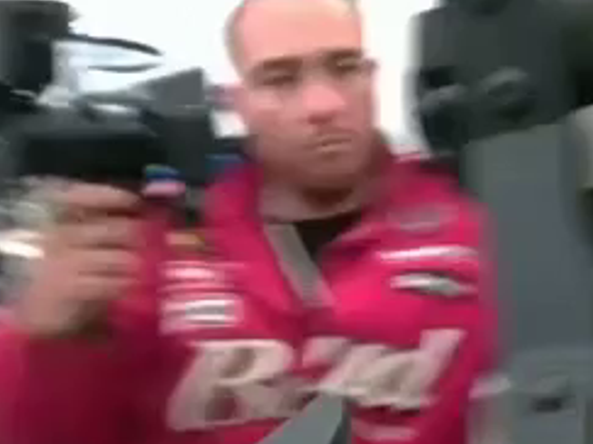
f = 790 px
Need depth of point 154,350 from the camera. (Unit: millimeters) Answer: 786 mm
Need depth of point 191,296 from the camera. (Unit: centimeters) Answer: 80.5 cm
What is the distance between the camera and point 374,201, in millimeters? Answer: 858 mm
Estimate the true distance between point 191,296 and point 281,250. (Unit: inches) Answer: 4.2 in
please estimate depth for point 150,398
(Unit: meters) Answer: 0.789 m
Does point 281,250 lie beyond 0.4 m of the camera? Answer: Yes
